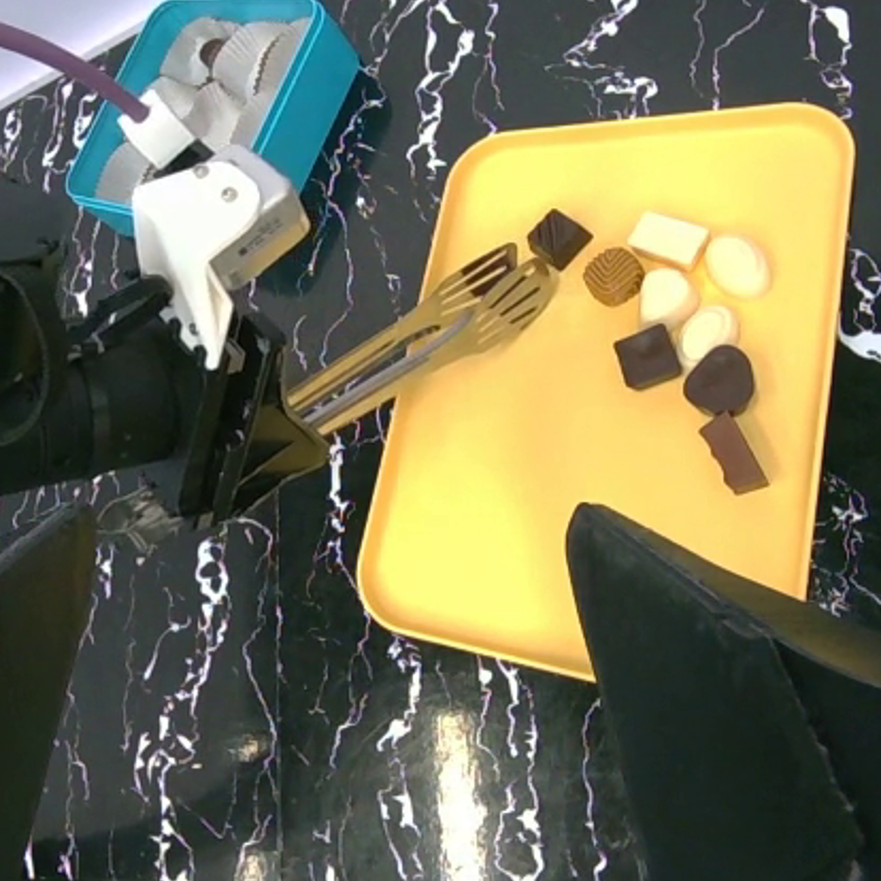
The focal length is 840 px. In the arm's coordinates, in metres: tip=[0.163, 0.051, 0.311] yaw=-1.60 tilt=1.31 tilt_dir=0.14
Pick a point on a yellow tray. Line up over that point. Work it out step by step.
Yellow tray: pixel (526, 430)
Where the gripper would land: (663, 668)
Gap right in the picture ≈ -0.053 m
Gap up in the picture ≈ 0.129 m
Picture right, in the arm's axes = (cos(yaw), sin(yaw)) = (cos(-1.60), sin(-1.60)) = (-0.029, -1.000)
Picture up, in the arm's axes = (-sin(yaw), cos(yaw)) = (1.000, -0.029)
Move = gap right × picture right + gap up × picture up = -0.053 × (-0.029, -1.000) + 0.129 × (1.000, -0.029) = (0.131, 0.049) m
New position = tip + move = (0.163, 0.051) + (0.131, 0.049) = (0.294, 0.100) m
Distance to move = √(0.131² + 0.049²) = 0.140 m
Lined up to begin with (within 0.02 m)? 0.140 ≥ 0.02, so no
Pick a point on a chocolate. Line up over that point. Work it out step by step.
Chocolate: pixel (650, 360)
Where the gripper would land: (663, 668)
Gap right in the picture ≈ 0.019 m
Gap up in the picture ≈ 0.147 m
Picture right, in the arm's axes = (cos(yaw), sin(yaw)) = (cos(-1.60), sin(-1.60)) = (-0.029, -1.000)
Picture up, in the arm's axes = (-sin(yaw), cos(yaw)) = (1.000, -0.029)
Move = gap right × picture right + gap up × picture up = 0.019 × (-0.029, -1.000) + 0.147 × (1.000, -0.029) = (0.146, -0.023) m
New position = tip + move = (0.163, 0.051) + (0.146, -0.023) = (0.309, 0.028) m
Distance to move = √(0.146² + (-0.023)²) = 0.148 m
Lined up to begin with (within 0.02 m)? 0.148 ≥ 0.02, so no
